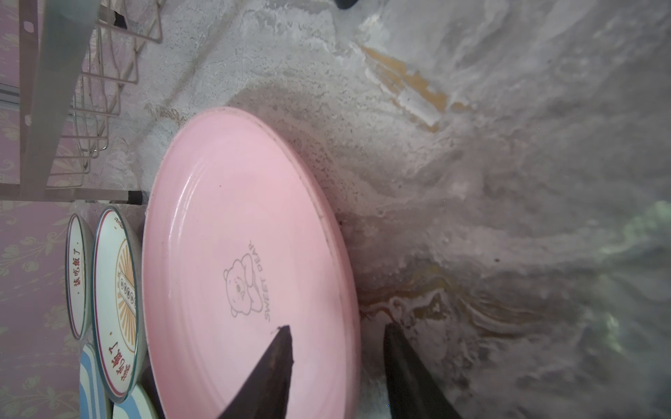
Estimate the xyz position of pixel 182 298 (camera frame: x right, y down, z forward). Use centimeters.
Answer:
(-12.6, 7.1, 19.1)

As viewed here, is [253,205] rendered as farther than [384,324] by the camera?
Yes

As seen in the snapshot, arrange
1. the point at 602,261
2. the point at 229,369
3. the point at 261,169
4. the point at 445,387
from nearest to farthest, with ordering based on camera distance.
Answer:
the point at 602,261 < the point at 445,387 < the point at 261,169 < the point at 229,369

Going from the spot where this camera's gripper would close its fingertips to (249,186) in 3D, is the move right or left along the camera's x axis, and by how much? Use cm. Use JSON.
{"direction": "left", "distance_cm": 5.3}

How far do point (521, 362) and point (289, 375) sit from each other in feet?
0.257

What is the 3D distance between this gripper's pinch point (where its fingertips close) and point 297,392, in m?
0.054

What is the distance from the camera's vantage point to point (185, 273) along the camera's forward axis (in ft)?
0.627

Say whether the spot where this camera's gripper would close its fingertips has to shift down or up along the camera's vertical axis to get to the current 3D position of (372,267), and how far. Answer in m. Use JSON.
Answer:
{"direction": "up", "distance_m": 0.025}

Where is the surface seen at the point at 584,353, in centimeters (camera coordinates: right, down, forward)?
(6.9, 3.9, 6.6)

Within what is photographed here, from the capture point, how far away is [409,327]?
9.4cm

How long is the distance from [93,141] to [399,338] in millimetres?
608

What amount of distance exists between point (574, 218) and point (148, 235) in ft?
0.821

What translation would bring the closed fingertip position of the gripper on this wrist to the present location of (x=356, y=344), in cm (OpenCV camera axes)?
(0.8, -0.4, -1.1)

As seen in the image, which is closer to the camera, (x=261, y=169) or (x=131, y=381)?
(x=261, y=169)

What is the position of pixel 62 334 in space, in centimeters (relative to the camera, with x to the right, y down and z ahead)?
(-65.6, 29.0, 56.2)

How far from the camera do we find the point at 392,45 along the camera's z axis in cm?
9.8

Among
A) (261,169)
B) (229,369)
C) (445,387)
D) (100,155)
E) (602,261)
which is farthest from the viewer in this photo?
(100,155)

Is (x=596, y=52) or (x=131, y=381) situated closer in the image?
(x=596, y=52)

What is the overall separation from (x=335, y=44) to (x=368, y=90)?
0.103 ft

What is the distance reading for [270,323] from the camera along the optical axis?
0.137 metres

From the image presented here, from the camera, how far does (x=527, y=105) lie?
73 millimetres

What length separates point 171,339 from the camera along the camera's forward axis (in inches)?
7.33

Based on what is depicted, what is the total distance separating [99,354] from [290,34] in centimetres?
43.0

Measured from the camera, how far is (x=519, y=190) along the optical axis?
0.243 feet

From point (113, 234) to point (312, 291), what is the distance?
34.5 centimetres

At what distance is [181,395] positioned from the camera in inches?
6.70

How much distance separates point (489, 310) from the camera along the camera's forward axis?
79 mm
